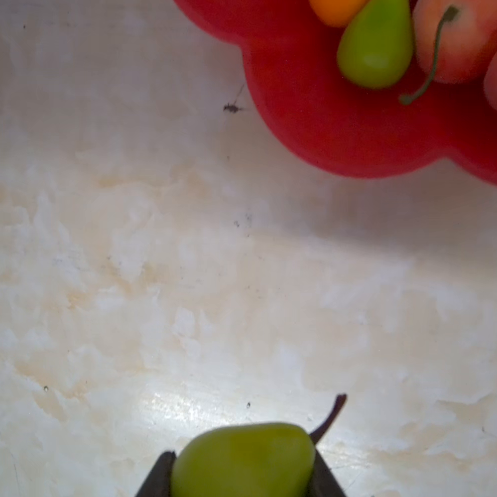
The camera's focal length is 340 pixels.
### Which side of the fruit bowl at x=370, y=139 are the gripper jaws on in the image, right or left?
Left.

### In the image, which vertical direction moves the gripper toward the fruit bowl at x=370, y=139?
Up.

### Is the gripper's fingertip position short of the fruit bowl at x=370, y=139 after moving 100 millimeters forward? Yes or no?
No.

